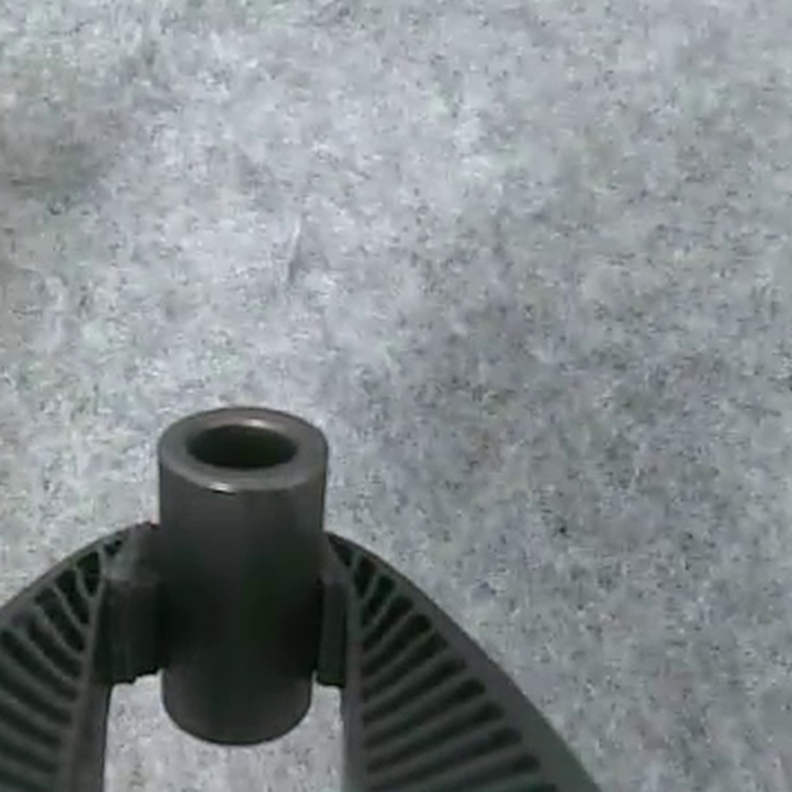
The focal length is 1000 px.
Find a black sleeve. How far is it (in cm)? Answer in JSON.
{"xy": [242, 571], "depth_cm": 11.3}
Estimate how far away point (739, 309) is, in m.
0.22
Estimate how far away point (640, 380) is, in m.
0.21
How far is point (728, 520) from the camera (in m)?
0.20
